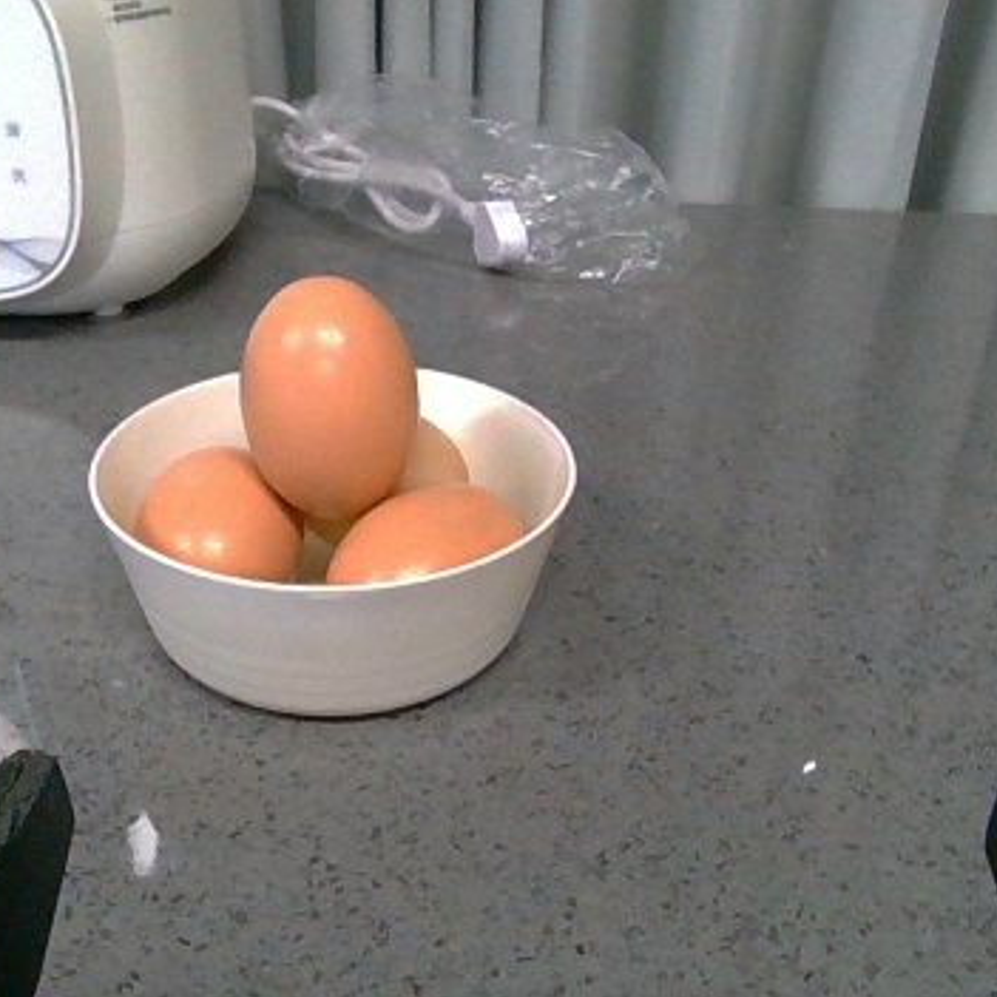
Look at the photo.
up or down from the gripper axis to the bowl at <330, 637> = down
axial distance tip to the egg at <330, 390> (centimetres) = 16.4
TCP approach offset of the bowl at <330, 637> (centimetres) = 12.2
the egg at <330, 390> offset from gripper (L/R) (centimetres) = left 2.9
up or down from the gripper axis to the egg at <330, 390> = down
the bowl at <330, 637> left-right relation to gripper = left
